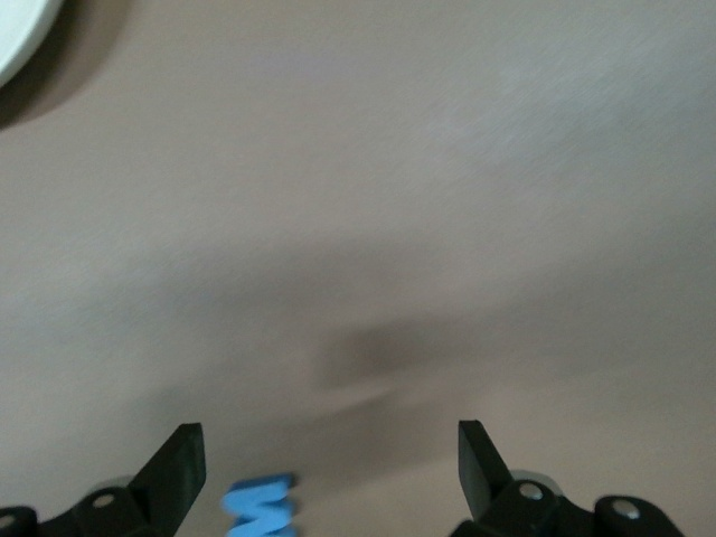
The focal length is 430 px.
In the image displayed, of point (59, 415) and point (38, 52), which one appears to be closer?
point (38, 52)

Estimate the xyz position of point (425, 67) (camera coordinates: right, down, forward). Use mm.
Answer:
(27, -85, 181)

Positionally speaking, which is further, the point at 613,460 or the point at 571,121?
the point at 613,460

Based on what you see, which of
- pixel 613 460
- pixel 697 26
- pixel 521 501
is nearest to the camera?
pixel 521 501

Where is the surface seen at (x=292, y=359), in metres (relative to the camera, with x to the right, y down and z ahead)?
(-0.032, 0.042, 0.203)

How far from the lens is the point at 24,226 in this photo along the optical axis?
201 mm

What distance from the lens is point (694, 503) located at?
7.99 inches

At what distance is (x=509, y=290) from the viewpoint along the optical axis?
0.193 m

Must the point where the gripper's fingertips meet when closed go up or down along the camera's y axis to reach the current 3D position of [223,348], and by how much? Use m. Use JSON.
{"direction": "up", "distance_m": 0.023}

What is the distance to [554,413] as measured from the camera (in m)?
0.200

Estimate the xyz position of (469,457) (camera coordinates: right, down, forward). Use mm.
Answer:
(33, 57, 132)

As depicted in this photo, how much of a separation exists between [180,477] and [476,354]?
130mm

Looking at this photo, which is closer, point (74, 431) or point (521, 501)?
point (521, 501)

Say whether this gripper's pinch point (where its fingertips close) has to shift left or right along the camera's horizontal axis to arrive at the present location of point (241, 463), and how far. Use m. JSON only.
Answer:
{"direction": "left", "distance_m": 0.048}

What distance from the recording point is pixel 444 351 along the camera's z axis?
0.652 feet

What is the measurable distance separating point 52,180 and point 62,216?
17 millimetres

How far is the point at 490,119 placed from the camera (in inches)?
7.21

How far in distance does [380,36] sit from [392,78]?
0.059 feet

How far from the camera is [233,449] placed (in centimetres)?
21.2

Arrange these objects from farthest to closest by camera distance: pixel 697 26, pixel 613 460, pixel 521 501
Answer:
pixel 613 460
pixel 697 26
pixel 521 501

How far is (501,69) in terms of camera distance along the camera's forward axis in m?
0.180

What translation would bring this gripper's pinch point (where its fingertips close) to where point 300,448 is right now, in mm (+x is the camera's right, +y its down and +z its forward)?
(-18, 27, 46)

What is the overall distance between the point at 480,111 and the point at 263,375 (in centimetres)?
15.4

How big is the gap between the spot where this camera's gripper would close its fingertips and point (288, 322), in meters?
0.056

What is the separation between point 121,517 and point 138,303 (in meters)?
0.125

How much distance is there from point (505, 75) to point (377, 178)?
2.68 inches

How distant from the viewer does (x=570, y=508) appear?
103 mm
